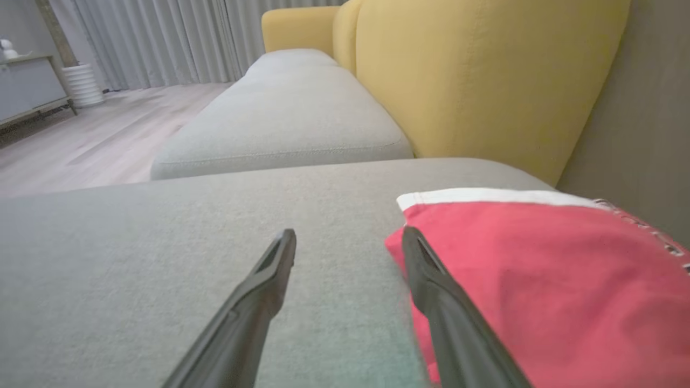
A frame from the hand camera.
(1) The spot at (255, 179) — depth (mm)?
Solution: 347 millimeters.
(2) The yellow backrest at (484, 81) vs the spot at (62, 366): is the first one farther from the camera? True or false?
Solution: True.
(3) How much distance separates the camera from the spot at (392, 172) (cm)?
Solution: 35.5 centimeters.
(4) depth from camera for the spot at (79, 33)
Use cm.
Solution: 256.5 centimeters.
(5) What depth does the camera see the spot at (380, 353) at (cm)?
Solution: 15.6 centimeters.
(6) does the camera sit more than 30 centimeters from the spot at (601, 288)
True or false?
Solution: False.
